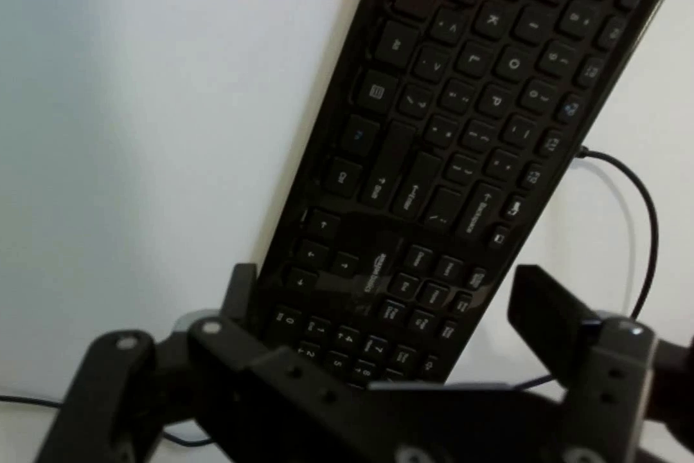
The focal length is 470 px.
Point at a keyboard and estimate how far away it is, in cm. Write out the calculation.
Location: (473, 81)
Edges: (325, 95), (538, 215)
Size in pixels = sqrt((538 - 325)^2 + (215 - 95)^2) = 244 px
Actual size: about 13.7 cm
Distance = focal length * actual size / size in pixels = 470 * 13.7 / 244 = 26.4 cm
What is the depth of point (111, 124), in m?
0.258
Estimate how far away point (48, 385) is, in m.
0.321
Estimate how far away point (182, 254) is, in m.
0.289
